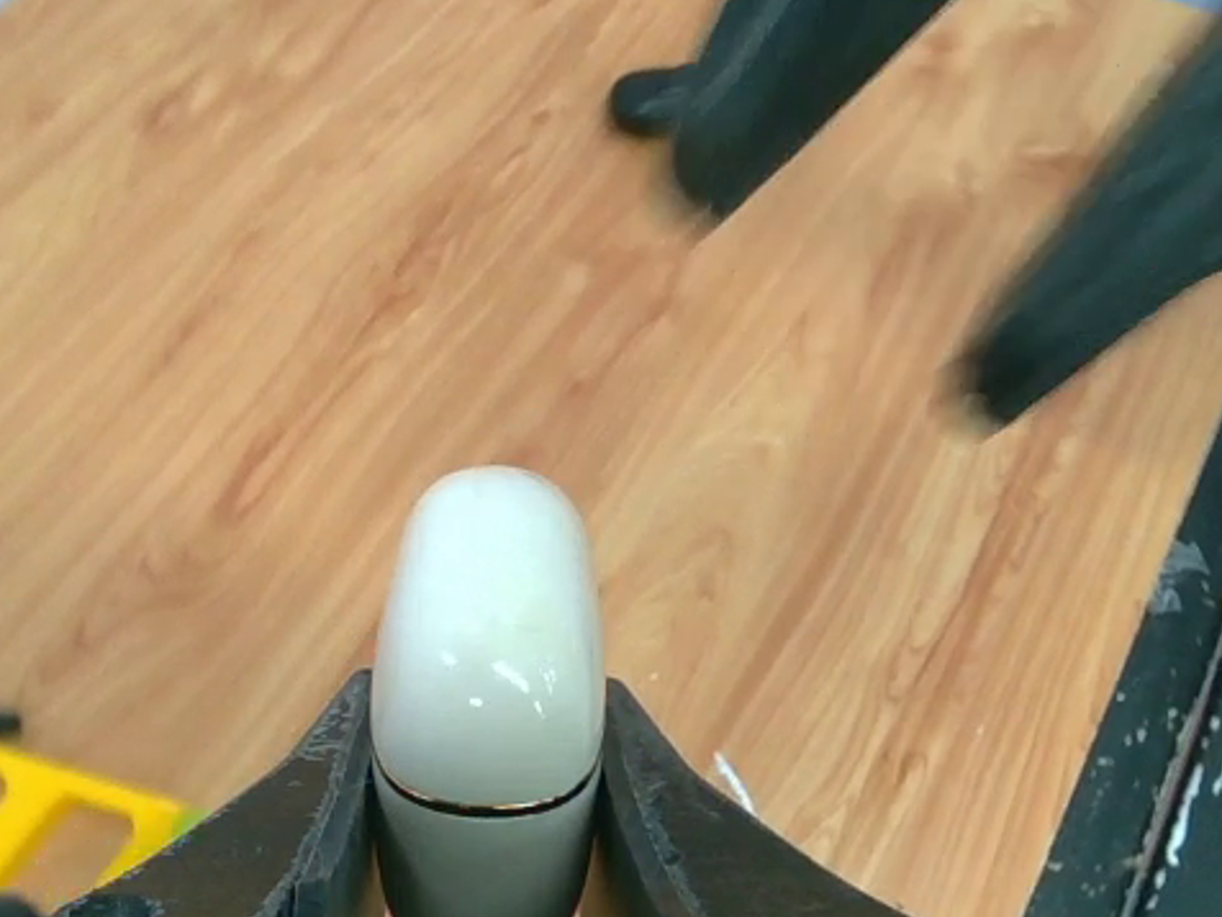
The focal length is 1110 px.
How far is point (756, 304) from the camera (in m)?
0.538
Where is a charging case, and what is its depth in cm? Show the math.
Pixel: (489, 594)
Opposite edges: (370, 717), (604, 717)
Apparent size = 604 - 370 = 234 px
Real size ≈ 2.1 cm
Depth = focal length · real size / apparent size = 1110 · 2.1 / 234 = 10.0 cm
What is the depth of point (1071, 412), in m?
0.504
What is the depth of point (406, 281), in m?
0.553
